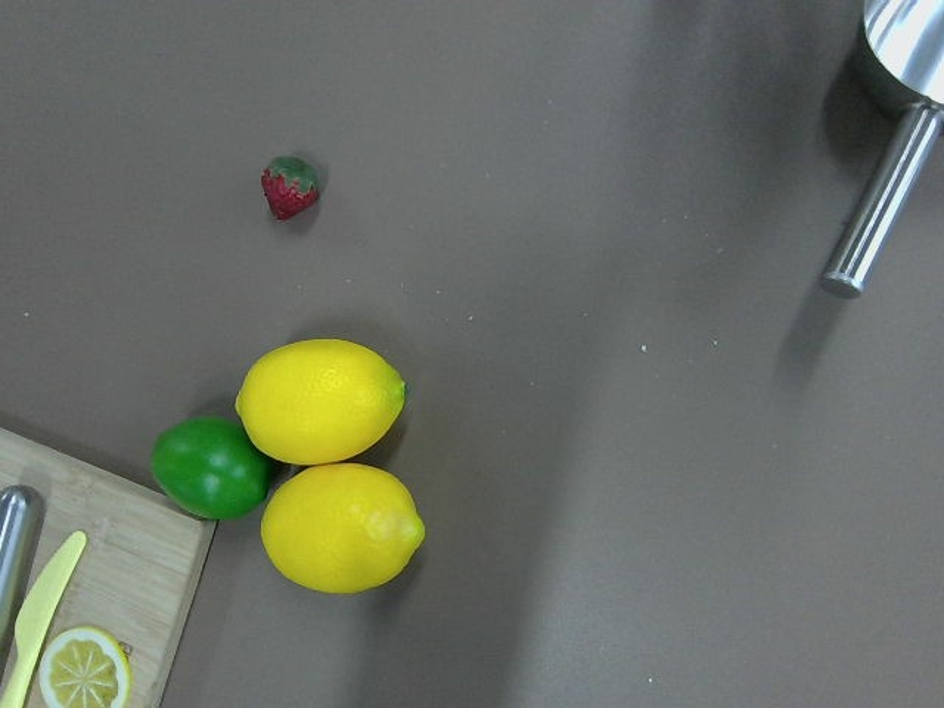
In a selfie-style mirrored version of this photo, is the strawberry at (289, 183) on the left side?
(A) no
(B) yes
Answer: A
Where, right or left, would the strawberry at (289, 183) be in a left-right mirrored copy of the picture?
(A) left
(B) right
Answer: B
